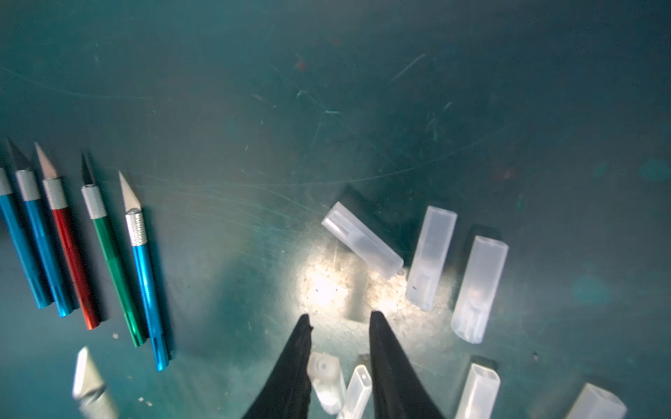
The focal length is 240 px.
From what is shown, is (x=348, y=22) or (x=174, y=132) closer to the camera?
(x=348, y=22)

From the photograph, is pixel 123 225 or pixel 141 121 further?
pixel 123 225

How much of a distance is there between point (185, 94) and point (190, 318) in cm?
13.4

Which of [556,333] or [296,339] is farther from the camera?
[556,333]

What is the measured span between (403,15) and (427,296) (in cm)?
10.4

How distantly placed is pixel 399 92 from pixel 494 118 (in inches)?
1.44

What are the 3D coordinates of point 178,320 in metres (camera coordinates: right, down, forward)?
(-0.109, 0.080, 0.164)

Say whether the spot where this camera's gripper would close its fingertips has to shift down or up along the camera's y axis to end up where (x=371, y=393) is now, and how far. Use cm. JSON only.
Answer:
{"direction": "down", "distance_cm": 5.3}

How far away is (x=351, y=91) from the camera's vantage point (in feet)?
0.33

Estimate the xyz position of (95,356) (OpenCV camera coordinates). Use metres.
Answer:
(-0.207, 0.129, 0.204)

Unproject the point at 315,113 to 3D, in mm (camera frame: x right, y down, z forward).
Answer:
(-9, -35, 106)

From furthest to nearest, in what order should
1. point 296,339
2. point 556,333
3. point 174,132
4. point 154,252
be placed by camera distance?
point 154,252, point 174,132, point 556,333, point 296,339

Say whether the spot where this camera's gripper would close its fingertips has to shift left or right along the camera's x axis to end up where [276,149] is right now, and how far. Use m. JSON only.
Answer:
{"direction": "left", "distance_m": 0.030}

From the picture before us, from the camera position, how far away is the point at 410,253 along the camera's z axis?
0.11 m

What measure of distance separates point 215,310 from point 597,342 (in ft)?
0.63

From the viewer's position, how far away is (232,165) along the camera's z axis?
124 millimetres

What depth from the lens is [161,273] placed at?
15.8 cm

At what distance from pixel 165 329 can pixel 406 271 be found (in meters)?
0.18

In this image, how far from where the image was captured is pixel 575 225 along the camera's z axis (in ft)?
0.29

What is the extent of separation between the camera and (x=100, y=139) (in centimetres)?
14.6

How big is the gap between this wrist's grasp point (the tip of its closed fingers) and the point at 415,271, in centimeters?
4.0

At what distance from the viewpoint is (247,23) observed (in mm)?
106

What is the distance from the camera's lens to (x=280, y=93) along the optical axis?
0.11 meters

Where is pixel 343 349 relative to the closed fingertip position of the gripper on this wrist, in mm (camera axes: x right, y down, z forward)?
(4, 29, 36)

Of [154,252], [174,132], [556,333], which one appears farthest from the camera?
[154,252]

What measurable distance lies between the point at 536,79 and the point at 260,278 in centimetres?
15.1

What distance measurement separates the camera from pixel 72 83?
143mm
